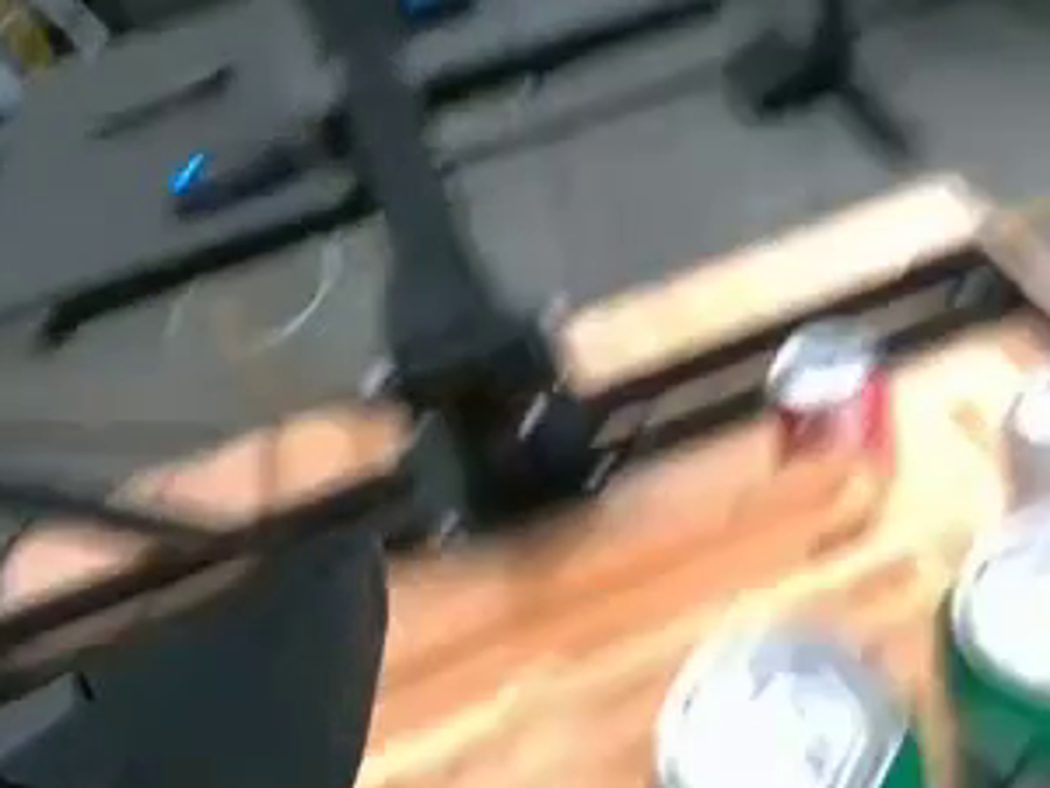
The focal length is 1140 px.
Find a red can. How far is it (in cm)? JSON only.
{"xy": [824, 376], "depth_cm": 60.0}
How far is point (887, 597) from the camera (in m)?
0.43
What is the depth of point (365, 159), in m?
0.67
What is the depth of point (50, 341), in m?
2.69
